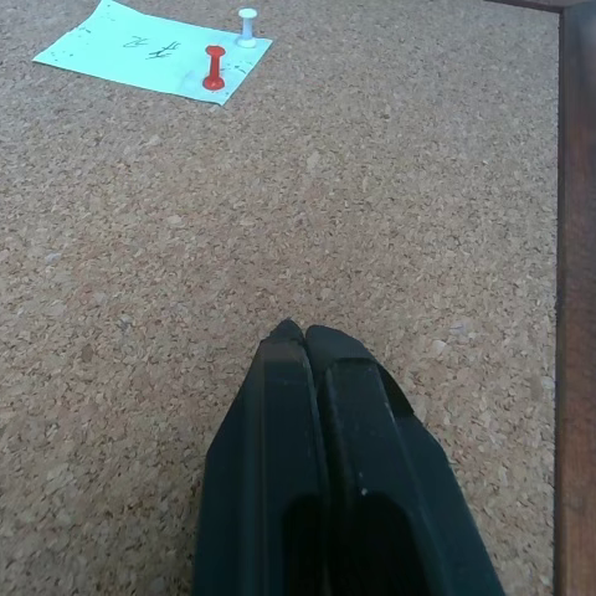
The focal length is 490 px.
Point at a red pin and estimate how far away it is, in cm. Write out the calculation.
Location: (214, 66)
Edges: (213, 91), (214, 45)
Size in pixels = √((214 - 213)² + (91 - 45)²) = 46 px
True size ≈ 1.5 cm
Distance = focal length × true size / size in pixels = 490 × 1.5 / 46 = 16.0 cm
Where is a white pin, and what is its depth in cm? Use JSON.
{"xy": [248, 21], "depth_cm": 18.7}
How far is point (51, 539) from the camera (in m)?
0.083
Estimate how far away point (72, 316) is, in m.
0.110
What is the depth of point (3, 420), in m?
0.095
